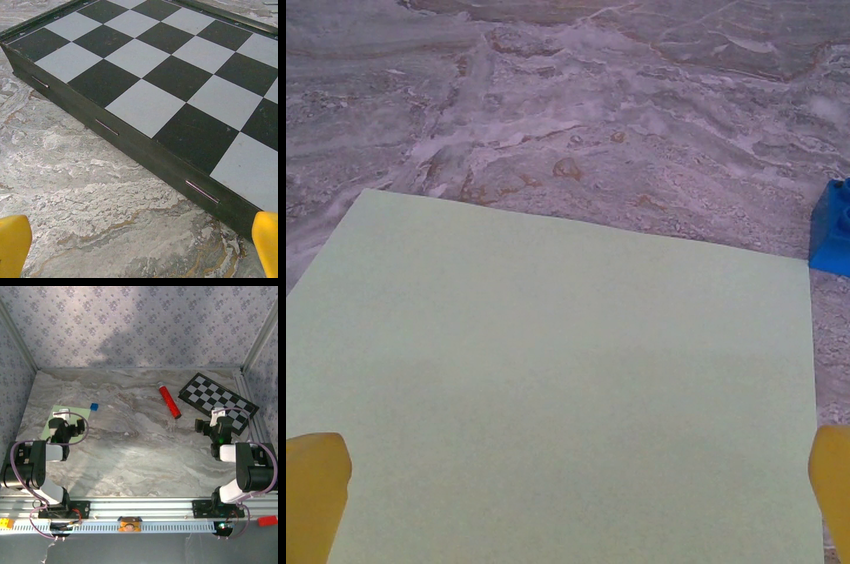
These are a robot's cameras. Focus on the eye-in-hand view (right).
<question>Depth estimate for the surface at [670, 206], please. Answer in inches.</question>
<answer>8.0 inches</answer>
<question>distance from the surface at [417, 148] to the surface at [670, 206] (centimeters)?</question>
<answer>13.0 centimeters</answer>
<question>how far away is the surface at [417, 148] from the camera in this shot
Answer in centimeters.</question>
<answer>23.3 centimeters</answer>
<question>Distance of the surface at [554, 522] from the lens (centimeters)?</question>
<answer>13.2 centimeters</answer>
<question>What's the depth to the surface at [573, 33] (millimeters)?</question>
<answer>295 millimeters</answer>
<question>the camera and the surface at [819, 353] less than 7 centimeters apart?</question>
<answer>no</answer>
